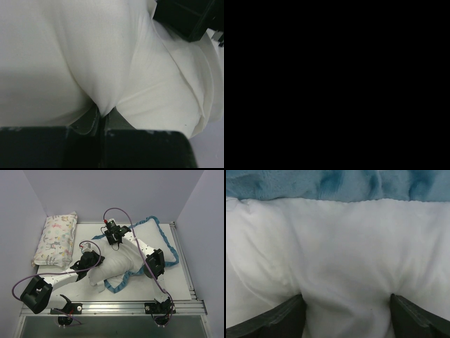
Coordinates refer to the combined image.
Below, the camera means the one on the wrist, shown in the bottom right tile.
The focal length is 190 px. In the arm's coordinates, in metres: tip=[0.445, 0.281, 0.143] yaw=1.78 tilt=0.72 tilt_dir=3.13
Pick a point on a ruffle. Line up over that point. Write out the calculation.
Ruffle: pixel (339, 182)
Spot straight below the gripper: (344, 295)
Gap right in the image ≈ -0.002 m
Gap up in the image ≈ 0.088 m
Image right, in the arm's axes = (cos(yaw), sin(yaw)) = (cos(1.78), sin(1.78)) = (-0.208, 0.978)
Image up, in the arm's axes = (-sin(yaw), cos(yaw)) = (-0.978, -0.208)
Move = gap right × image right + gap up × image up = -0.002 × (-0.208, 0.978) + 0.088 × (-0.978, -0.208) = (-0.086, -0.020) m
Goal = tip + move = (0.445, 0.281) + (-0.086, -0.020) = (0.359, 0.261) m
Length of the move = √((-0.086)² + (-0.020)²) = 0.088 m
Lined up already (within 0.02 m)? 0.088 ≥ 0.02, so no
